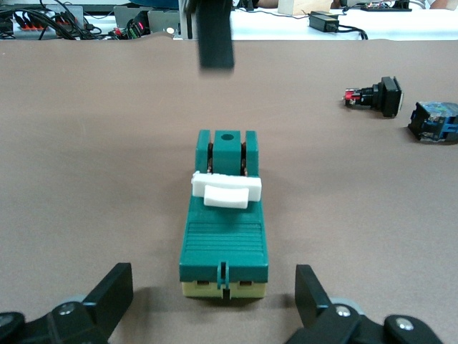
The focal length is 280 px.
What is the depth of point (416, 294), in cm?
15.0
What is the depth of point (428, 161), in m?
0.25
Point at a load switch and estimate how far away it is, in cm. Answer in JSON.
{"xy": [225, 215], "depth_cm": 15.4}
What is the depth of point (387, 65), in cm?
49.9
